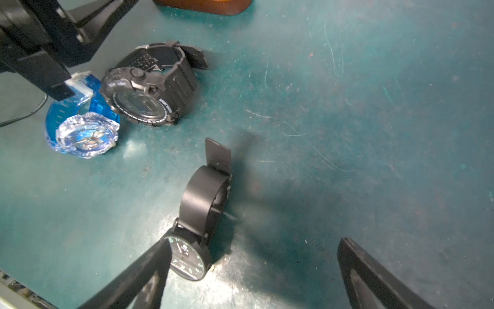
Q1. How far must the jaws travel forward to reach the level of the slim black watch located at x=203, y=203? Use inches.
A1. 0.9 inches

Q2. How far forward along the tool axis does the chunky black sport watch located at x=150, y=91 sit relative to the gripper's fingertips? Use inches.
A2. 2.6 inches

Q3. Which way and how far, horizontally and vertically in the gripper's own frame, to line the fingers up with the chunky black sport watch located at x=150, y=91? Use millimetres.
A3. left by 76 millimetres, up by 68 millimetres

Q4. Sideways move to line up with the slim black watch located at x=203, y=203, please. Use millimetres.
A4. left by 33 millimetres

